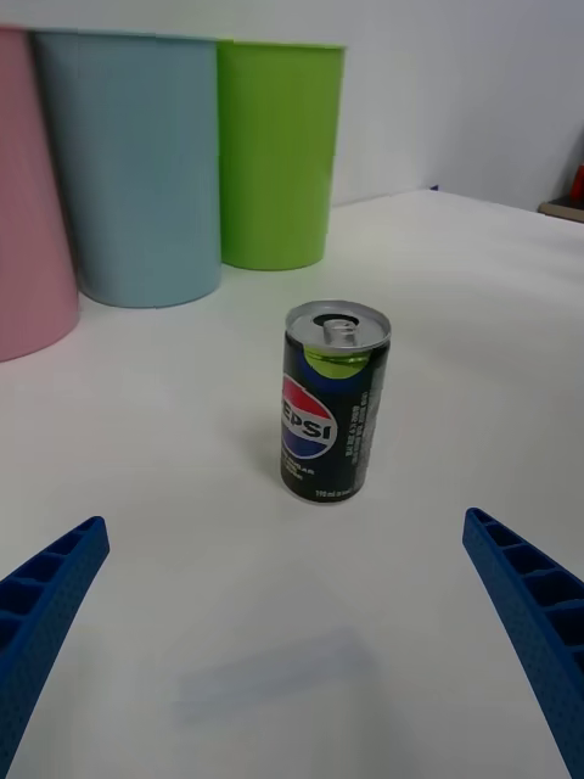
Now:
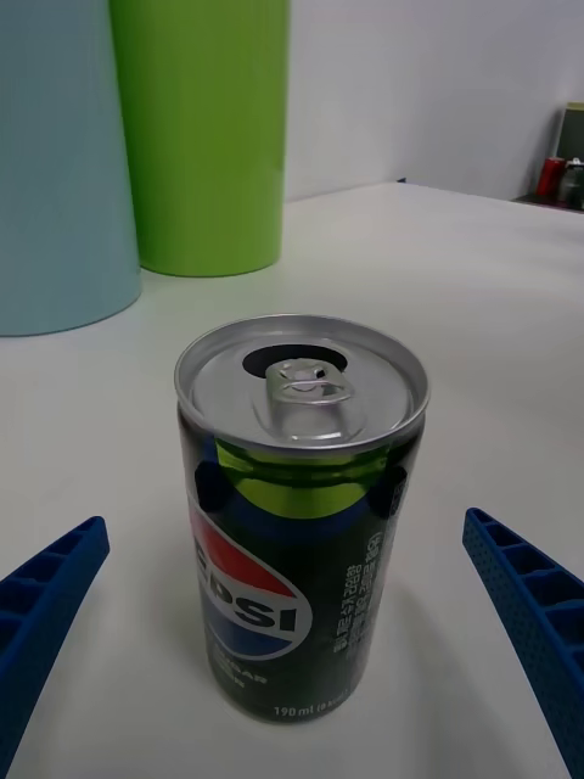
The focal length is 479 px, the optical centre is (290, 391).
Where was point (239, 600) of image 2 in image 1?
[305, 422]
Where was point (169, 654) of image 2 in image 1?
[261, 474]
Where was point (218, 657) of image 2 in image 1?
[289, 466]
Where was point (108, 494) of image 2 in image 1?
[218, 403]
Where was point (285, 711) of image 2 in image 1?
[321, 493]
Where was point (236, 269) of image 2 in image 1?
[291, 265]
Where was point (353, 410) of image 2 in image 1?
[358, 338]
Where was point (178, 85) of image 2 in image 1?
[258, 132]
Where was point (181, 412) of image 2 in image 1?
[287, 334]
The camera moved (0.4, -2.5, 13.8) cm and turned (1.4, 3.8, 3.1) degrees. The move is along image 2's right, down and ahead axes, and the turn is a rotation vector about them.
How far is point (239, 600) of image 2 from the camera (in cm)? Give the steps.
Match in image 1: (305, 422)
Lens distortion: small
With the camera's turn undone = (305, 422) rotated by (-1.4, -3.8, -3.1) degrees = (275, 434)
Parallax in y = 434 − 600 = -166 px
Pixels from centre = 434 − 391 = 43 px
Depth = (focal length × move down − pixels from centre × move ahead) / parallax = (479 × (-2.5) − 43 × 13.8) / (-166) = (-1197.5 − 593.4) / (-166) = -1790.9 / (-166) = 10.8 cm
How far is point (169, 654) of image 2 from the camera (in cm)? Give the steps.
Match in image 1: (261, 474)
Lens distortion: small
With the camera's turn undone = (261, 474) rotated by (-1.4, -3.8, -3.1) degrees = (234, 489)
Parallax in y = 489 − 654 = -165 px
Pixels from centre = 489 − 391 = 98 px
Depth = (focal length × move down − pixels from centre × move ahead) / parallax = (479 × (-2.5) − 98 × 13.8) / (-165) = (-1197.5 − 1352.4) / (-165) = -2549.9 / (-165) = 15.5 cm
